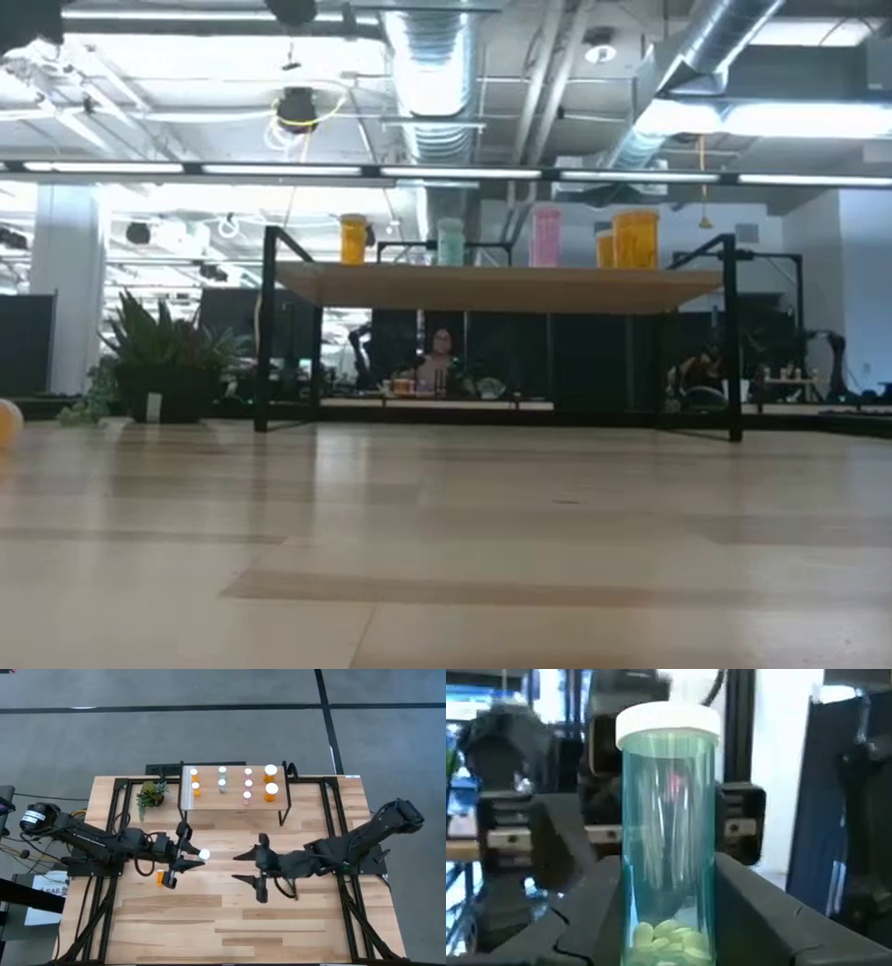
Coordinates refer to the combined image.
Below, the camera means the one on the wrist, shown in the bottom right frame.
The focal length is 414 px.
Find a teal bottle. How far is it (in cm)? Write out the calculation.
Position in the image: (669, 842)
Edge pixels: (622, 842), (714, 842)
Apparent span = 714 − 622 = 92 px
Physical span ≈ 2.3 cm
Depth = focal length × physical span / apparent span = 414 × 2.3 / 92 = 10.3 cm
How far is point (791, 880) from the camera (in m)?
3.453
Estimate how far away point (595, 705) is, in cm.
27.6
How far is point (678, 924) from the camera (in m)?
0.095
